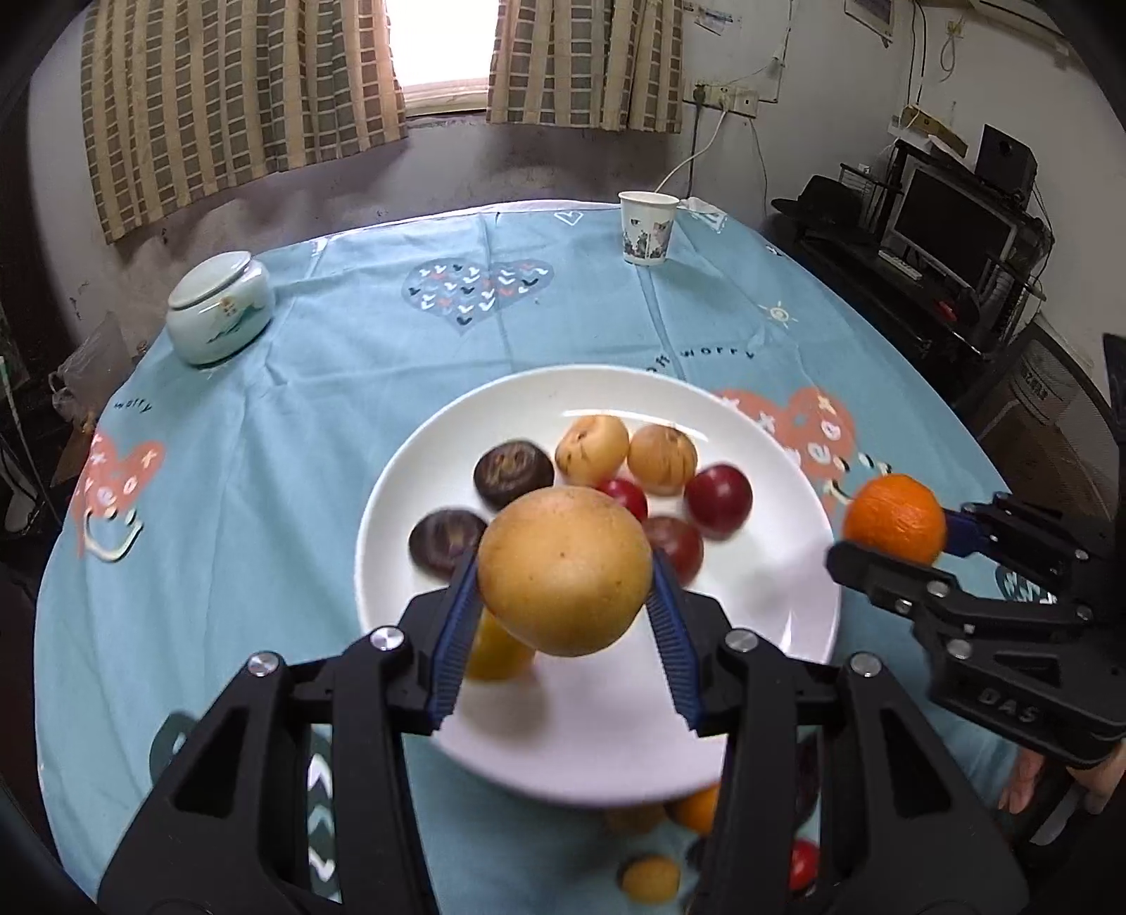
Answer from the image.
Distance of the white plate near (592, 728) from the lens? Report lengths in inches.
I'd estimate 6.6 in.

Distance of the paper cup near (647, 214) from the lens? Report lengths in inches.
I'd estimate 17.0 in.

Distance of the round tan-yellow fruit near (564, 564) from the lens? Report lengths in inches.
I'd estimate 3.8 in.

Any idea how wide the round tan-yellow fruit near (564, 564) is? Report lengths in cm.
It measures about 4.3 cm.

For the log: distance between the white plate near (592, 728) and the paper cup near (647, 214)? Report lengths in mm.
It's about 479 mm.

